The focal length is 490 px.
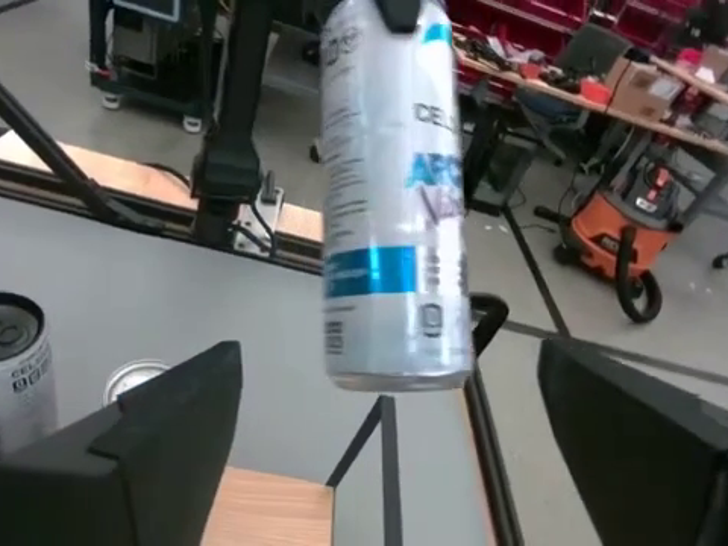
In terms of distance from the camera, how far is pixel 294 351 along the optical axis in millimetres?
580

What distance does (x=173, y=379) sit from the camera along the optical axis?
8.0cm

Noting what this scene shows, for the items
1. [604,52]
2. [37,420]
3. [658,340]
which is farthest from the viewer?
[604,52]

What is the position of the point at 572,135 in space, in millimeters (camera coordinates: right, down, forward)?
(1781, -1179, 4317)

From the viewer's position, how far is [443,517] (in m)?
0.49

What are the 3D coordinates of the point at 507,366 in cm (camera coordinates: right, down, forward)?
(58.0, 38.0, 203.5)

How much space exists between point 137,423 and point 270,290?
0.59 m

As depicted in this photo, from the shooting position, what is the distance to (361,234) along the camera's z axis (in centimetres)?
20.1

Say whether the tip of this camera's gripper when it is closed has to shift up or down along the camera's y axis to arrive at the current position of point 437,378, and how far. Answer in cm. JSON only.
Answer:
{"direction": "down", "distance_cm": 2.2}

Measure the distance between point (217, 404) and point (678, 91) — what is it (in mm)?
3510

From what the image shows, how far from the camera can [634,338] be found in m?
2.55

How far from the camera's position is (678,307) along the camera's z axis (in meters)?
3.01

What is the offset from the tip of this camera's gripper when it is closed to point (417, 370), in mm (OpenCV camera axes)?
(17, 18, 81)

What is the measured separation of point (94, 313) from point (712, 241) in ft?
15.34

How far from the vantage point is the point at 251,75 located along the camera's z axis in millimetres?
545

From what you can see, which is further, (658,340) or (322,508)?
(658,340)

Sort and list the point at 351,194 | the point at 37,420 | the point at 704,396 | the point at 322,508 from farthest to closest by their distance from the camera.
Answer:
the point at 704,396
the point at 322,508
the point at 37,420
the point at 351,194

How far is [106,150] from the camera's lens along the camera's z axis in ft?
7.30

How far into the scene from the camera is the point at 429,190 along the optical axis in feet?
0.66

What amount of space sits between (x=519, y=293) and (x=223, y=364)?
256.1 cm

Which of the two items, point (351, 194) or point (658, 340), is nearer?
point (351, 194)

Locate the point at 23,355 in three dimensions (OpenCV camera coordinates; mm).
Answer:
(-190, 46, 259)

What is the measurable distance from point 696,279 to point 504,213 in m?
1.40

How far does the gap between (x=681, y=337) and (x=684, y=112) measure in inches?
56.23

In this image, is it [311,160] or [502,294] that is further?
[311,160]

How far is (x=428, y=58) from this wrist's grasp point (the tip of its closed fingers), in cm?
15.3

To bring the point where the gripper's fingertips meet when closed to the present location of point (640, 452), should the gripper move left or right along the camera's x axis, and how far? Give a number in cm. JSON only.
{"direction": "right", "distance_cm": 3.8}
